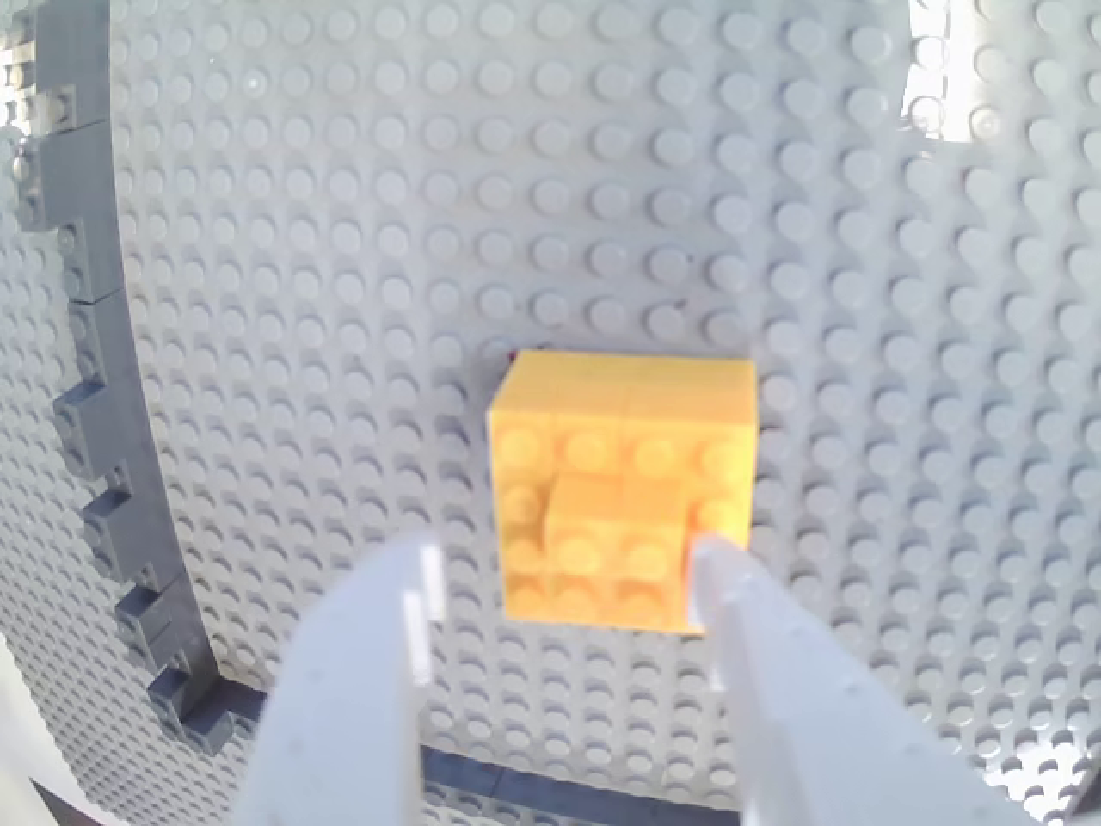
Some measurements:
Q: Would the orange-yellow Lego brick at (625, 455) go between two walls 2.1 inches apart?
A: Yes
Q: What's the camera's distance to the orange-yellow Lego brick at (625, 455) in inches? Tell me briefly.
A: The estimated depth of the orange-yellow Lego brick at (625, 455) from the camera is 4.5 inches.
